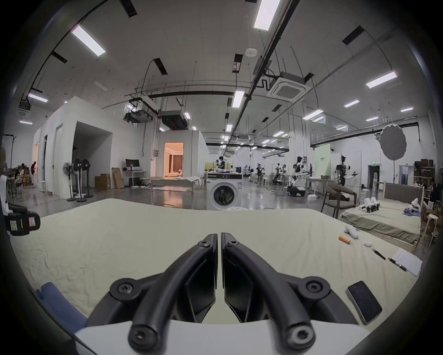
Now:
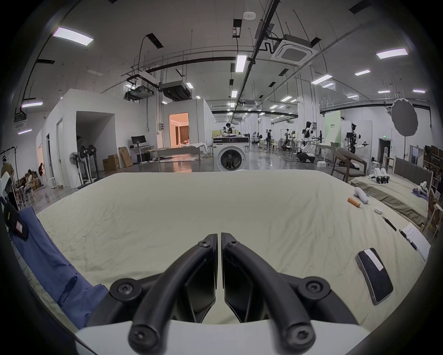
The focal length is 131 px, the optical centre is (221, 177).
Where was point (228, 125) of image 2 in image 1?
[221, 158]
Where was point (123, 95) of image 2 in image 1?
[123, 115]
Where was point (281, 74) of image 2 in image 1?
[274, 110]
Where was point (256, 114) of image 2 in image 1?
[248, 148]
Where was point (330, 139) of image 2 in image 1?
[320, 172]
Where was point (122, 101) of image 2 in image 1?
[122, 121]
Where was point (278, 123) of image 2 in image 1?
[269, 157]
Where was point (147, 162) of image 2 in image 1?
[138, 186]
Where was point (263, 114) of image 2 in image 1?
[255, 148]
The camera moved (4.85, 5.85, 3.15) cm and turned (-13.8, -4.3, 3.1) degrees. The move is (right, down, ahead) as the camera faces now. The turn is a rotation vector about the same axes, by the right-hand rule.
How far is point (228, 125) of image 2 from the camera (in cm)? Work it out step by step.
Same point in image 1: (221, 158)
Lens distortion: small
Without the rotation = (221, 158) rotated by (13.8, 4.3, -3.1) degrees = (229, 124)
Shift in x = 229 - 228 = 1 px, too small to triangulate
Estimated depth ≈ 681.4 cm
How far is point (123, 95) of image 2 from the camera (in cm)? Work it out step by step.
Same point in image 1: (123, 115)
Lens distortion: too large to triangulate
Estimated depth ≈ 451.0 cm
